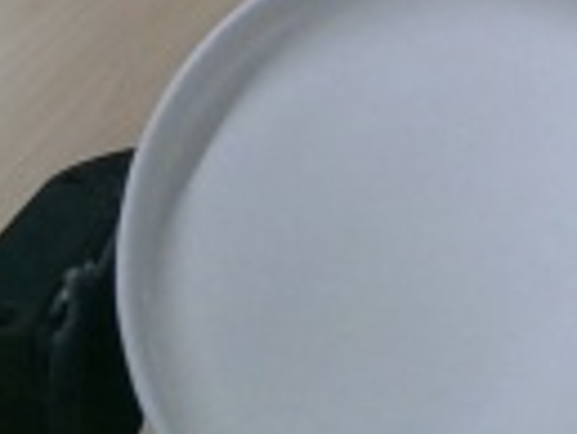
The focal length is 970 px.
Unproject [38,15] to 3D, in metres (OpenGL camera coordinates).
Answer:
(-0.107, 0.087, -0.419)

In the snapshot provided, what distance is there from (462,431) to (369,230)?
0.02 m

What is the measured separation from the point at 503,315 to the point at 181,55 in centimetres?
33.9

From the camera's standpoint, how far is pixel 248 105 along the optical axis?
0.261 ft

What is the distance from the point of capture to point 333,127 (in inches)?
3.11

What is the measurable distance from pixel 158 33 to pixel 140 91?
0.03 m

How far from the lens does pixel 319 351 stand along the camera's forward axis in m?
0.07

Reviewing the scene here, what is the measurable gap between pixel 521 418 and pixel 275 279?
0.070 ft

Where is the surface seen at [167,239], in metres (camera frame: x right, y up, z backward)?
(-0.009, -0.002, -0.077)

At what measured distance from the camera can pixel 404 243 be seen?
7.7cm

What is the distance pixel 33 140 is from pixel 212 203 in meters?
0.32

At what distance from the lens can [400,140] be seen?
0.257 feet

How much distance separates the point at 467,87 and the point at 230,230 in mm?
23

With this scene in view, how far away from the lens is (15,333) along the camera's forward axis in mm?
71

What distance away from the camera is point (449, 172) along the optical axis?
78 millimetres

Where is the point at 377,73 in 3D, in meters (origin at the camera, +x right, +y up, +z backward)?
(0.007, 0.012, -0.079)

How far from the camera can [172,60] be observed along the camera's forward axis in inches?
15.71

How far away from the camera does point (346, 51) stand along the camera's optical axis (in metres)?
0.08
